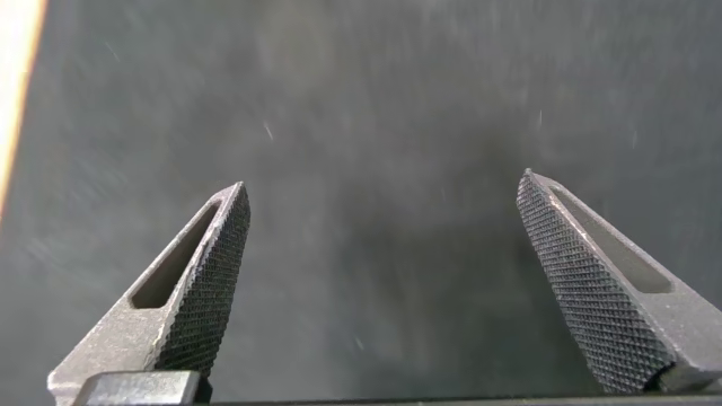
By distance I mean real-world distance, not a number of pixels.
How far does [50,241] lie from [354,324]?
0.216 metres

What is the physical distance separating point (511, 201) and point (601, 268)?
0.128 meters

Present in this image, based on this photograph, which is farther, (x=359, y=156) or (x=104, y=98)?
(x=104, y=98)

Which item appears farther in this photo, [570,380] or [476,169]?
[476,169]

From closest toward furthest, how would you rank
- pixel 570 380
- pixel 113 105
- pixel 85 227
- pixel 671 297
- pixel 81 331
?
pixel 671 297 < pixel 570 380 < pixel 81 331 < pixel 85 227 < pixel 113 105

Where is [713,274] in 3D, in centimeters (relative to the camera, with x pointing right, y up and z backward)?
(17.8, -3.6, -17.8)

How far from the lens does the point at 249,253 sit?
218 millimetres

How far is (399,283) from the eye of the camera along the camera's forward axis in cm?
19.9

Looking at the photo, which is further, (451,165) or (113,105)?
(113,105)

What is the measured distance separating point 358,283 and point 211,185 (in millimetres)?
118

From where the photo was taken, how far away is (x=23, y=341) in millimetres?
220

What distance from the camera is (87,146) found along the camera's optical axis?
0.272 metres

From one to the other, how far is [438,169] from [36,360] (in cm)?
26.5

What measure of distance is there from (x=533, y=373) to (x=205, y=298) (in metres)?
0.160

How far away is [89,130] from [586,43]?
0.364m

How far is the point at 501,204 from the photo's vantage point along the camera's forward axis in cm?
20.7

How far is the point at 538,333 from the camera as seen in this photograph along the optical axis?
180 millimetres

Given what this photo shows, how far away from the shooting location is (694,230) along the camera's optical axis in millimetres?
187

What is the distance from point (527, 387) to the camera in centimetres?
17.2

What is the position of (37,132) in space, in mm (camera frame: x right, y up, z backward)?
(-250, 55, -285)

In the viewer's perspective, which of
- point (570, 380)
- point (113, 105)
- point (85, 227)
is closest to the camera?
point (570, 380)

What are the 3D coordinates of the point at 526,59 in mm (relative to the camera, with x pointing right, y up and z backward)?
(116, 96, -244)

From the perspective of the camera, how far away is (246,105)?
26.2 centimetres
